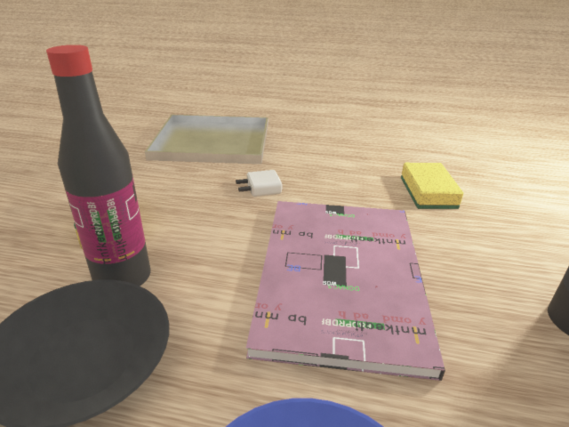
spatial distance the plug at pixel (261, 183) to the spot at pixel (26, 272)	30.1 cm
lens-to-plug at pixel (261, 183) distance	58.5 cm
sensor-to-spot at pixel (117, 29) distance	159.3 cm
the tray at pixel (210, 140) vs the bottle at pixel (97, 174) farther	The tray
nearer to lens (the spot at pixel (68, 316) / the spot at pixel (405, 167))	The spot at pixel (68, 316)
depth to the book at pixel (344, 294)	41.5 cm
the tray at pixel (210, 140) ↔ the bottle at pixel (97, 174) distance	40.4 cm
